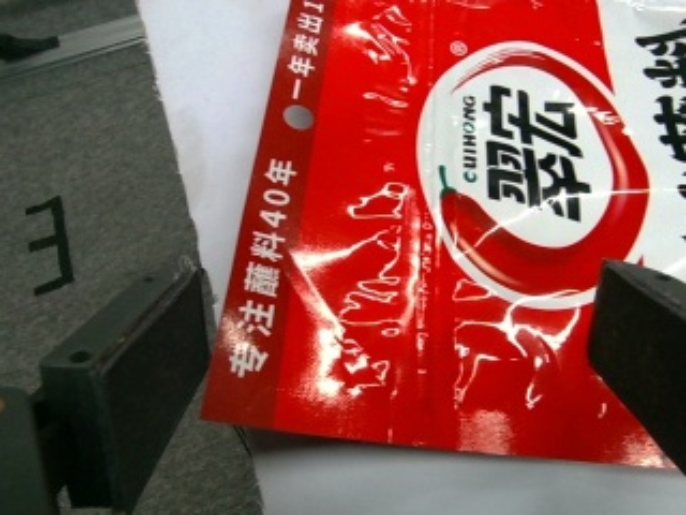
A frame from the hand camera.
From the viewpoint of this photo, the point at (644, 243) is 0.120 meters away.
From the lens, the point at (86, 312) is about 0.805 meters away.
The point at (676, 93) has a depth from the camera of 0.140 meters.
The point at (33, 67) appears at a camera distance of 1.086 meters.
The camera sees the point at (624, 421) at a depth of 0.104 meters.
The vector from the point at (86, 312) to the point at (33, 67) has a length of 0.668 meters.
